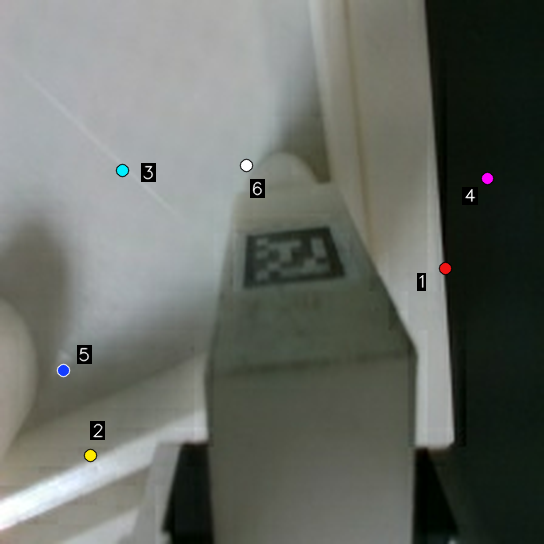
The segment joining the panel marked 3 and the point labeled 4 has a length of 0.133 m.
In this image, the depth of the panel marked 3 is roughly 0.135 m.
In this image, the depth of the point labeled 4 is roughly 0.144 m.
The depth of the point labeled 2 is 0.129 m.
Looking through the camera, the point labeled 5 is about 0.148 m away.
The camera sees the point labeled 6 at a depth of 0.137 m.
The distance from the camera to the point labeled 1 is 0.150 m.
